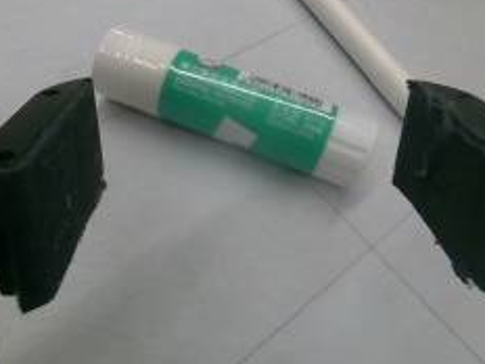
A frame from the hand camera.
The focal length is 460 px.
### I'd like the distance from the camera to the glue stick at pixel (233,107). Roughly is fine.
0.15m

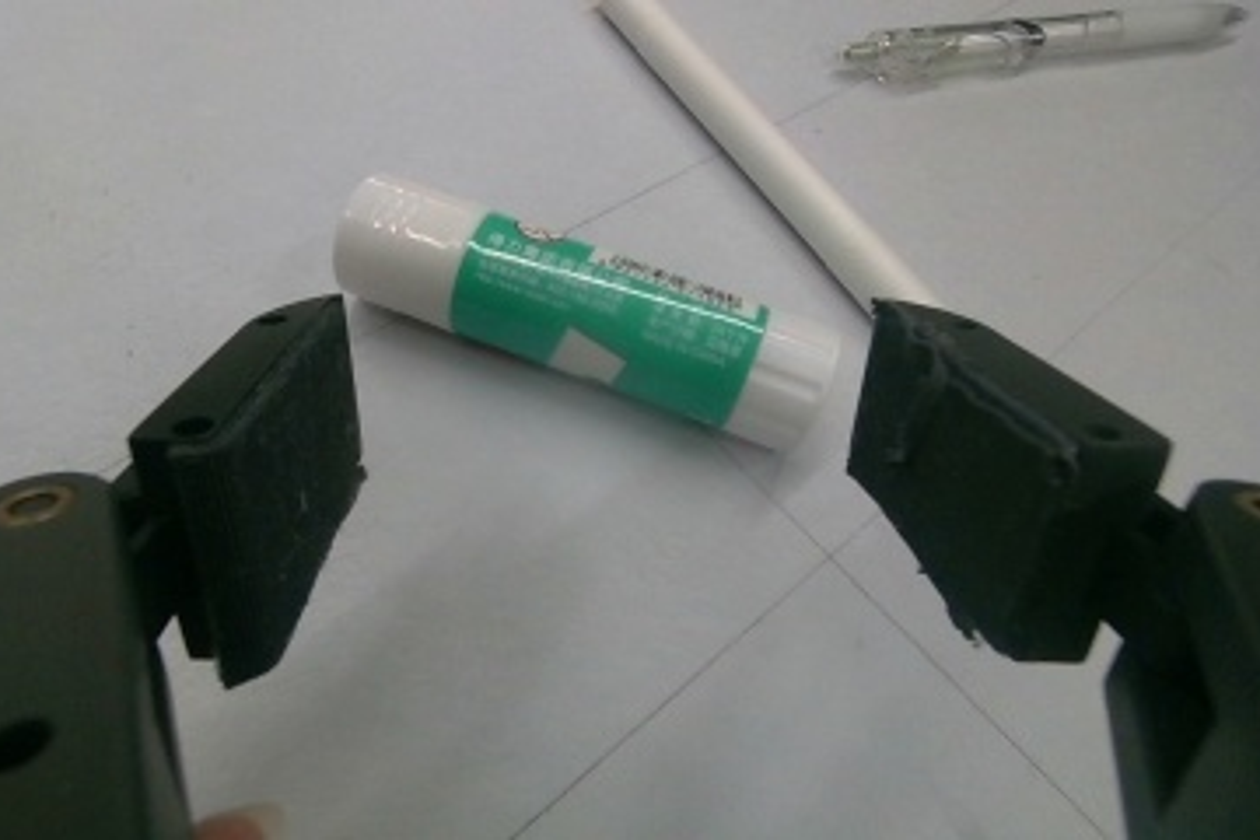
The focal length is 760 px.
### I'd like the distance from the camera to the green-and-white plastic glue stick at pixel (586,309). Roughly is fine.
0.14m

